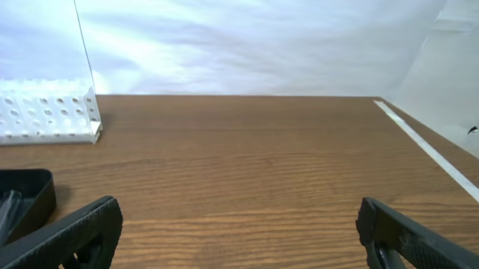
Need the left-right offset of the black tray at column 31, row 181 wrt the fingertips. (in inches) Roughly is fine. Count right as positive. -10
Tell me the distance between the camera and the black tray at column 31, row 181. (in inches) Roughly is fine. 12
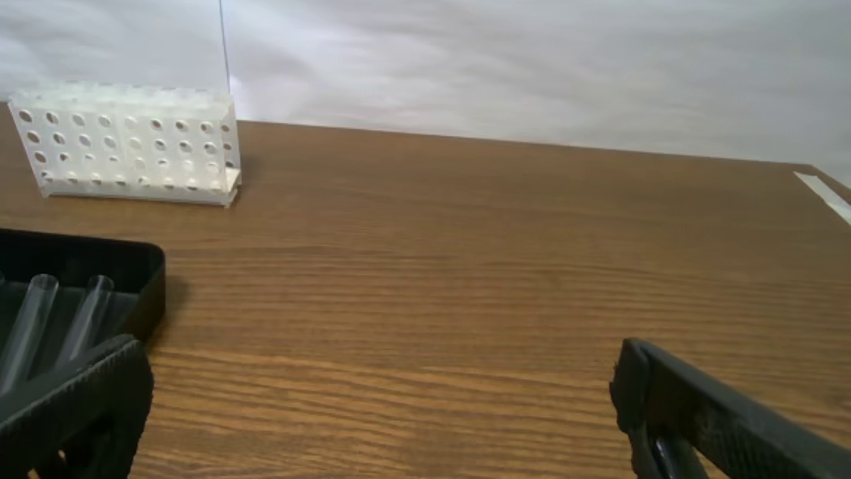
Need the left-right offset of the test tube at column 28, row 325 wrt the fingertips. (in inches) Roughly is fine. Positive means right. -9
Tell me the distance between the camera and the test tube at column 28, row 325. (in inches) Roughly is fine. 12
